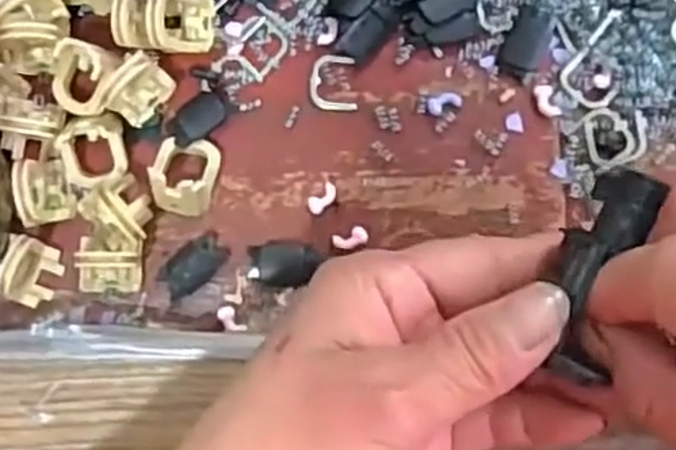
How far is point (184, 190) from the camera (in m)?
0.272
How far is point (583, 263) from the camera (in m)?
0.200
